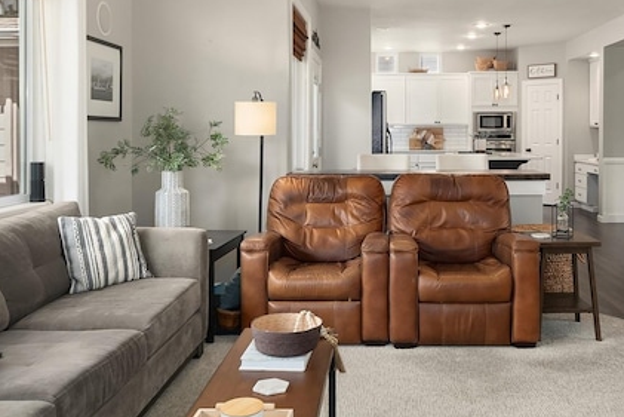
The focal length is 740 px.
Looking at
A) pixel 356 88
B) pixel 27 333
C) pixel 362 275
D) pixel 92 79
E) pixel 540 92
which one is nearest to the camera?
pixel 27 333

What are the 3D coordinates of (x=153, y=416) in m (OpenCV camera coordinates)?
(-0.70, 0.92, 3.29)

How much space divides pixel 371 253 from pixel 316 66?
4.49m

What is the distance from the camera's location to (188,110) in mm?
5848

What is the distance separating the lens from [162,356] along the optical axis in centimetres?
337

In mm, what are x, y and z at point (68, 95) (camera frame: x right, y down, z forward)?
(-1430, -663, 4529)

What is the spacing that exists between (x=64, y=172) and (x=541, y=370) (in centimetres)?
298

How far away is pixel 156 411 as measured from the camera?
3343 mm

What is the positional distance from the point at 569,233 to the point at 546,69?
801 centimetres

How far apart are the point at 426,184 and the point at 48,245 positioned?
2367 mm

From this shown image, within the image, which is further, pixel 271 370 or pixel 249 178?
pixel 249 178

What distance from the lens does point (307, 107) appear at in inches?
302

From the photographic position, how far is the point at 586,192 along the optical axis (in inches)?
444

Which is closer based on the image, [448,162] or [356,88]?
[448,162]

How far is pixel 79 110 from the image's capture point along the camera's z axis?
14.9ft

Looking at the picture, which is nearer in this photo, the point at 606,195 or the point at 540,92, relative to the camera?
the point at 606,195

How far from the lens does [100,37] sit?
527 centimetres

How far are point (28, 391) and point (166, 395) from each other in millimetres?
1336

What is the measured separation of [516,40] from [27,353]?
10241 millimetres

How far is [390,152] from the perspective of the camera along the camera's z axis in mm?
12277

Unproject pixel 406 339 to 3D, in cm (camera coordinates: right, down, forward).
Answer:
(56, 76, 425)

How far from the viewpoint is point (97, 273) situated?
149 inches

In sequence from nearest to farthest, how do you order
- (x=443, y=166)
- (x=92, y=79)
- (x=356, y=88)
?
(x=92, y=79)
(x=443, y=166)
(x=356, y=88)
